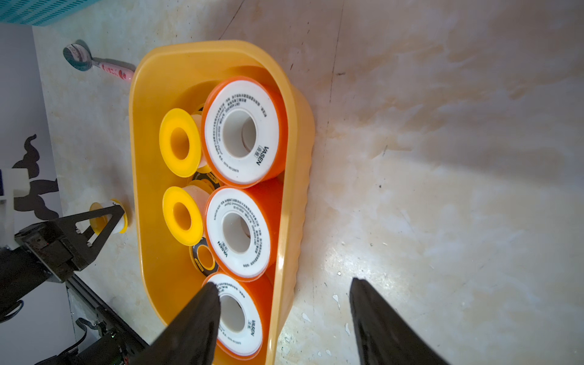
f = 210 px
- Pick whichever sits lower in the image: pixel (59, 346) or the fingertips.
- In the image, pixel (59, 346) appears lower than the fingertips.
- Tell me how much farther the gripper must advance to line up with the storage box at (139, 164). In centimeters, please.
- The storage box at (139, 164) is 11.6cm ahead.
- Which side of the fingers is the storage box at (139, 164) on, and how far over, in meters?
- My estimate is 0.141m to the left.
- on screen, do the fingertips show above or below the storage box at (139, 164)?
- In the picture, the fingertips are below the storage box at (139, 164).
